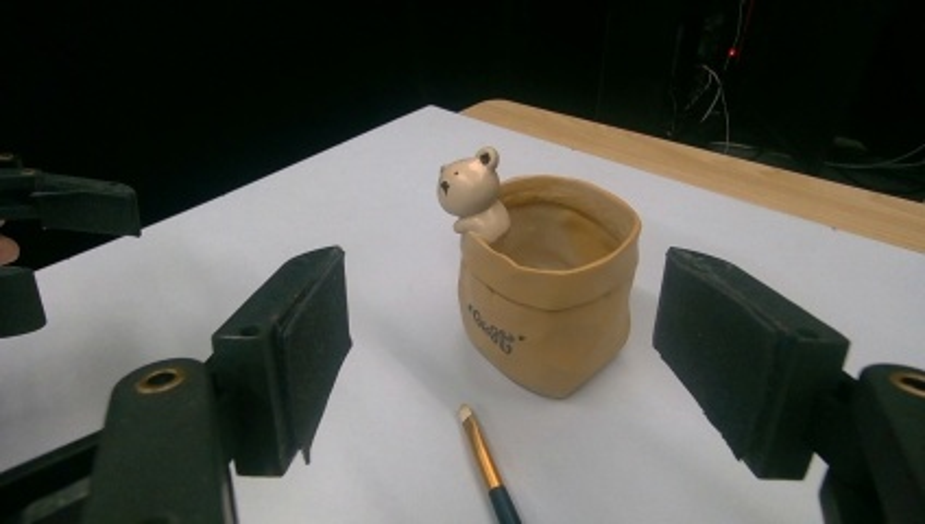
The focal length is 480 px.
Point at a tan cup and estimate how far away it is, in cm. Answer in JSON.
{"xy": [544, 280], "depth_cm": 17.7}
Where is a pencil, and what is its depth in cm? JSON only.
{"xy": [481, 450], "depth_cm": 19.8}
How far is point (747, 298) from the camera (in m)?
0.078
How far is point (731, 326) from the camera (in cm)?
7.9
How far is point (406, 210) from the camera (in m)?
0.369
